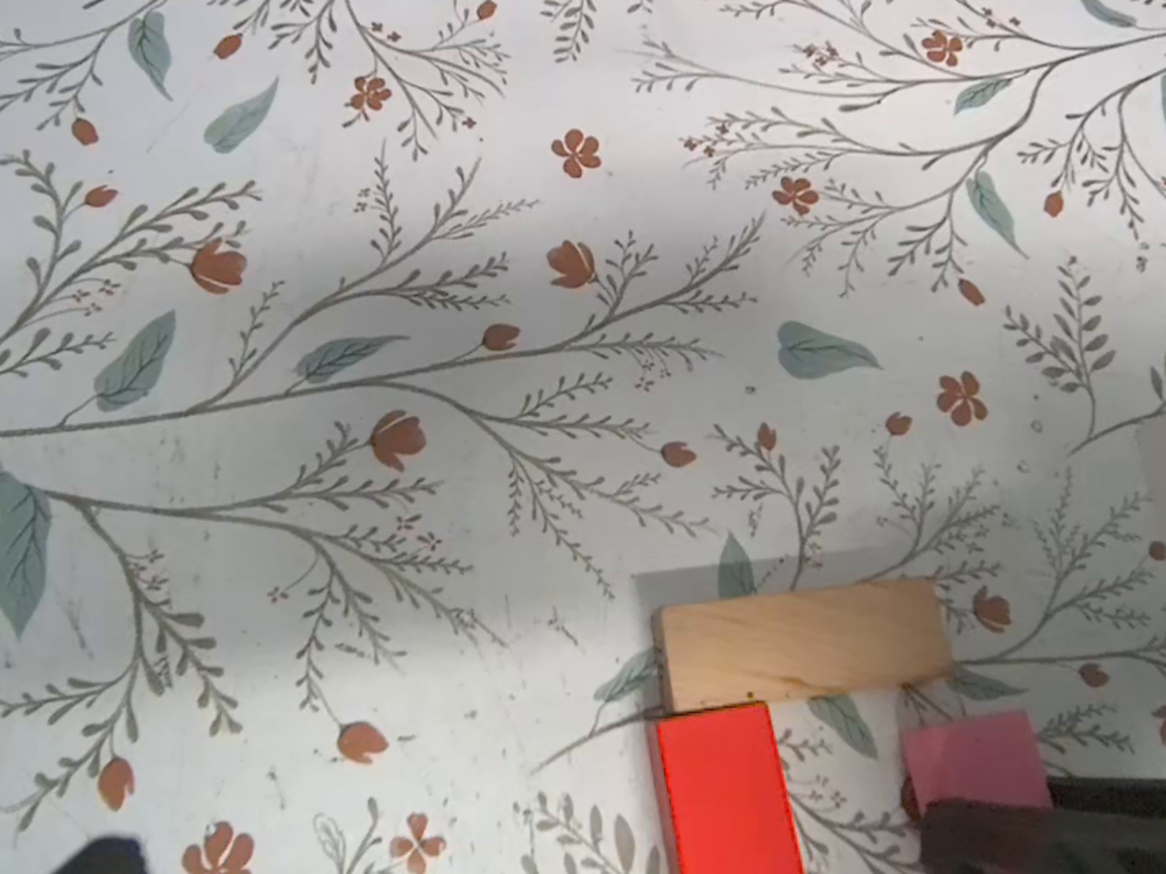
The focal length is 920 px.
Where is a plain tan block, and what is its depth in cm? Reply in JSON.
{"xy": [788, 645], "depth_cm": 23.5}
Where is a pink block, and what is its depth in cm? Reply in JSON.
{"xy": [970, 758], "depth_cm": 22.0}
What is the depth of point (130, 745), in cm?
22.2
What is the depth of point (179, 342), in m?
0.262
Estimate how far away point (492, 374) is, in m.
0.270
